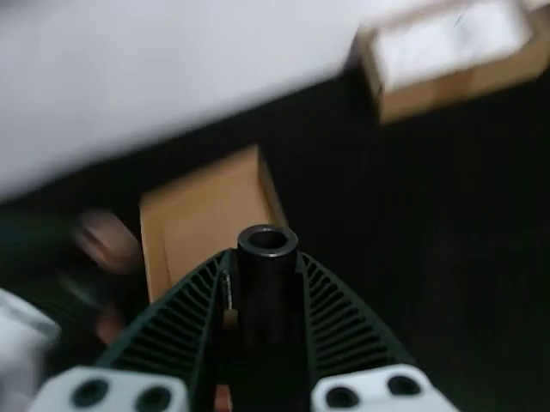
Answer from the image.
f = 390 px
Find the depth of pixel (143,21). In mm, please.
Close to 448 mm.

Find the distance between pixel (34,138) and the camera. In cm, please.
It's about 56.5 cm away.

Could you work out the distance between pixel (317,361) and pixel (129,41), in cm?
About 48.5 cm.

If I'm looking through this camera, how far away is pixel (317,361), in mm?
Roughly 85 mm.

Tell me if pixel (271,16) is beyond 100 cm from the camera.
no

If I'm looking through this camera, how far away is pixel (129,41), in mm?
Roughly 466 mm.

